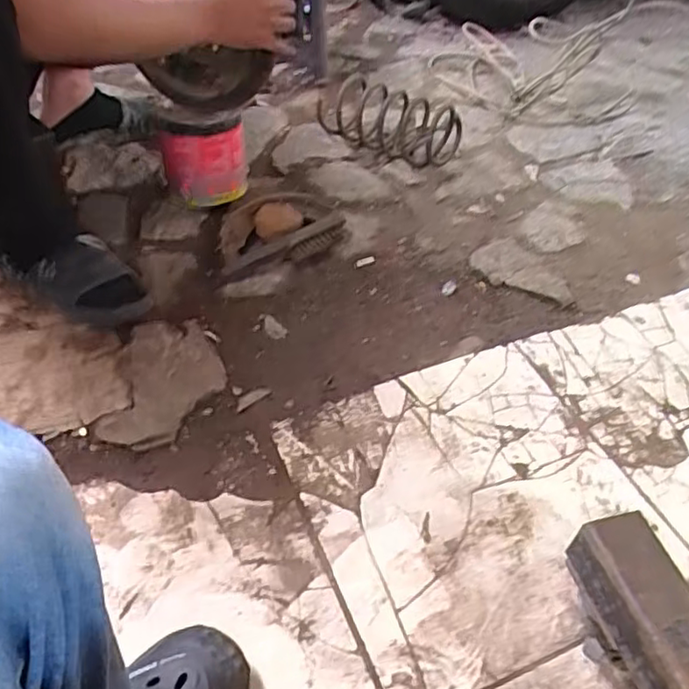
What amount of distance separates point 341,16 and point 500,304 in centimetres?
108.4

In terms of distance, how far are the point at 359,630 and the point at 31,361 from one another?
1.804 ft

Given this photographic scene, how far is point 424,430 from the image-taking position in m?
0.843

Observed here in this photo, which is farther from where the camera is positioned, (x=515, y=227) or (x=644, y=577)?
(x=515, y=227)

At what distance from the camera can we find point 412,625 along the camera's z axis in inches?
26.30

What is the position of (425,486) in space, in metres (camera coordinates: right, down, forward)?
(0.101, 0.176, 0.784)

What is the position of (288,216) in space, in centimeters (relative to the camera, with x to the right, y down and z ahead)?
(-9.9, -22.6, 111.8)

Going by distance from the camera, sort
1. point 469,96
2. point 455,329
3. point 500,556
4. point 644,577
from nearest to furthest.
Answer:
point 644,577, point 500,556, point 455,329, point 469,96

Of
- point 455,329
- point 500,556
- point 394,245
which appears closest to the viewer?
point 500,556

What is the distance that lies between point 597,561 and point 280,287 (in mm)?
646

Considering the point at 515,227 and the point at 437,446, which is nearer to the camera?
the point at 437,446

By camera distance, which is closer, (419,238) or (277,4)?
(277,4)

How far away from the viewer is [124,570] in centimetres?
69.7

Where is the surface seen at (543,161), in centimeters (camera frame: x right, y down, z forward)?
(40.7, -37.5, 129.3)

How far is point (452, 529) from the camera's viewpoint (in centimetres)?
74.5

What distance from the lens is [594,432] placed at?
0.850m

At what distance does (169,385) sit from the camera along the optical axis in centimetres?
86.9

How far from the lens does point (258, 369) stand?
0.915 metres

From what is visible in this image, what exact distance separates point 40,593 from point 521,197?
3.689 feet

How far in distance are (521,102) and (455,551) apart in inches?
43.47

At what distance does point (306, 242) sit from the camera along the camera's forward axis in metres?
1.055

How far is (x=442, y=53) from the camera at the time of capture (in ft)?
5.103

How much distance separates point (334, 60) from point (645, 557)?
1.335 meters
